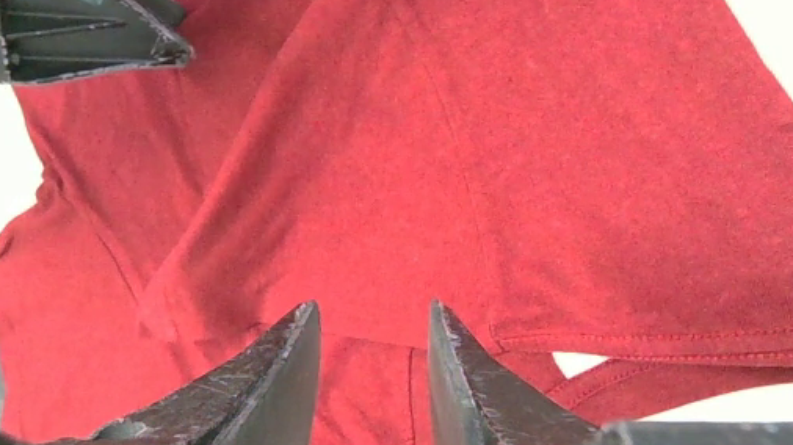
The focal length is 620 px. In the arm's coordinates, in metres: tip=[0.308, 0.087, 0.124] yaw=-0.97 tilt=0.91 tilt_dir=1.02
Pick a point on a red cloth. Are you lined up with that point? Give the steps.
Red cloth: pixel (477, 90)
Spot straight below the gripper: (509, 272)
Gap right in the picture ~ -0.013 m
Gap up in the picture ~ 0.072 m
Picture right, in the arm's axes = (cos(yaw), sin(yaw)) = (cos(-0.97), sin(-0.97)) = (0.565, -0.825)
Picture up, in the arm's axes = (-sin(yaw), cos(yaw)) = (0.825, 0.565)
Move = gap right * picture right + gap up * picture up = -0.013 * (0.565, -0.825) + 0.072 * (0.825, 0.565) = (0.052, 0.051) m
Goal = tip + move = (0.308, 0.087) + (0.052, 0.051) = (0.360, 0.138) m
Distance to move = sqrt(0.052**2 + 0.051**2) = 0.073 m
Lined up (within 0.02 m)? 0.073 >= 0.02, so no
